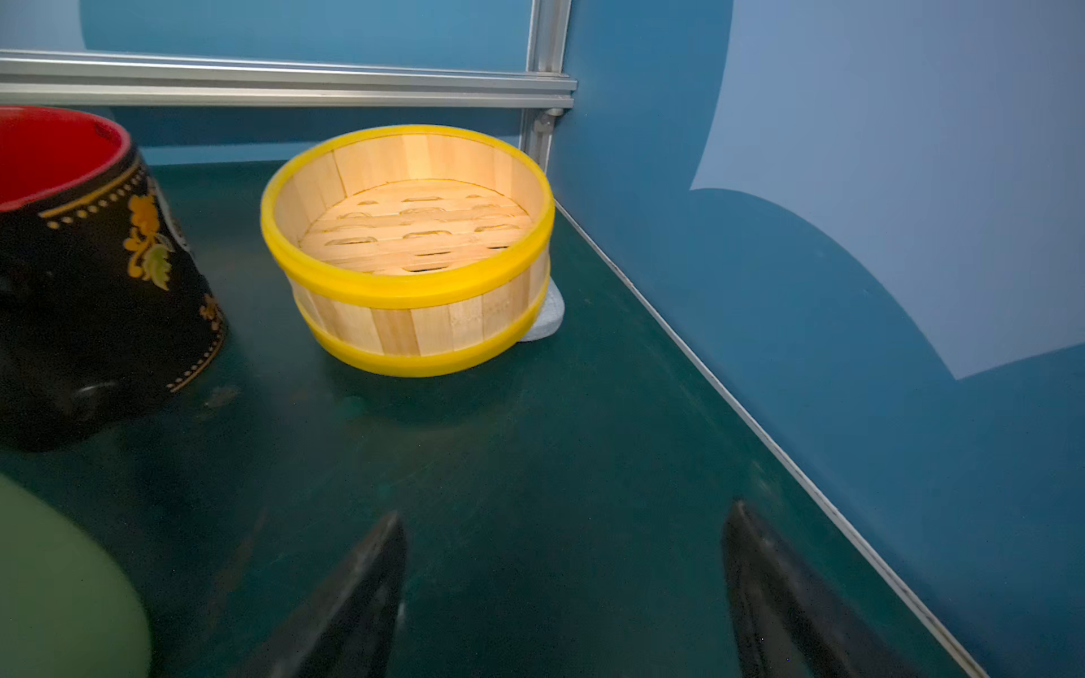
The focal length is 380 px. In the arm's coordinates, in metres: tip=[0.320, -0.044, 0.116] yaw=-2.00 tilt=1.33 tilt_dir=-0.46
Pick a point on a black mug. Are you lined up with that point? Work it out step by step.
Black mug: pixel (100, 305)
Where the gripper would land if lowered straight down: (511, 640)
Offset right in the picture ≈ -0.197 m
Offset up in the picture ≈ 0.090 m
Picture right, in the arm's axes = (cos(yaw), sin(yaw)) = (cos(-2.00), sin(-2.00)) = (-0.416, -0.909)
Picture up, in the arm's axes = (-sin(yaw), cos(yaw)) = (0.909, -0.416)
Move = offset right × picture right + offset up × picture up = -0.197 × (-0.416, -0.909) + 0.090 × (0.909, -0.416) = (0.164, 0.142) m
Goal = tip + move = (0.320, -0.044) + (0.164, 0.142) = (0.484, 0.098) m
Length of the move = √(0.164² + 0.142²) = 0.217 m
Lined up (within 0.02 m)? 0.217 ≥ 0.02, so no
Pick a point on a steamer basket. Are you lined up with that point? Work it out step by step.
Steamer basket: pixel (411, 318)
Where the gripper would land if lowered straight down: (511, 640)
Offset right in the picture ≈ -0.064 m
Offset up in the picture ≈ 0.105 m
Picture right, in the arm's axes = (cos(yaw), sin(yaw)) = (cos(-2.00), sin(-2.00)) = (-0.416, -0.909)
Picture up, in the arm's axes = (-sin(yaw), cos(yaw)) = (0.909, -0.416)
Move = offset right × picture right + offset up × picture up = -0.064 × (-0.416, -0.909) + 0.105 × (0.909, -0.416) = (0.122, 0.014) m
Goal = tip + move = (0.320, -0.044) + (0.122, 0.014) = (0.442, -0.030) m
Length of the move = √(0.122² + 0.014²) = 0.123 m
Lined up (within 0.02 m)? 0.123 ≥ 0.02, so no
